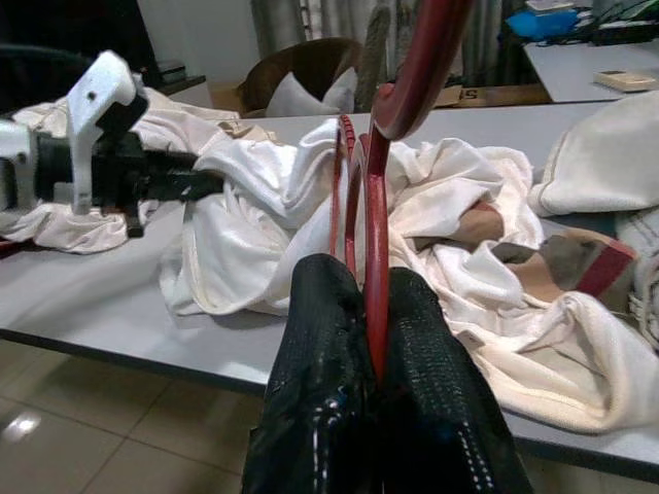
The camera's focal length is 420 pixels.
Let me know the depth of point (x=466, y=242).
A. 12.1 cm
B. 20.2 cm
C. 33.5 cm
C

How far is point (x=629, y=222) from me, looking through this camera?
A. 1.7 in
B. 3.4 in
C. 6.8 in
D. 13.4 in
D

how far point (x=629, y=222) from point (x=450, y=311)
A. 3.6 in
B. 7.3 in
B

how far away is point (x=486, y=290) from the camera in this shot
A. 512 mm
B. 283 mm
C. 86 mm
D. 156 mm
B

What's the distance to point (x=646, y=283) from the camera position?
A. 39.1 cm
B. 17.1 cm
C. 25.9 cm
C

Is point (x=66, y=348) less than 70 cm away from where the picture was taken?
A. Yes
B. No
A

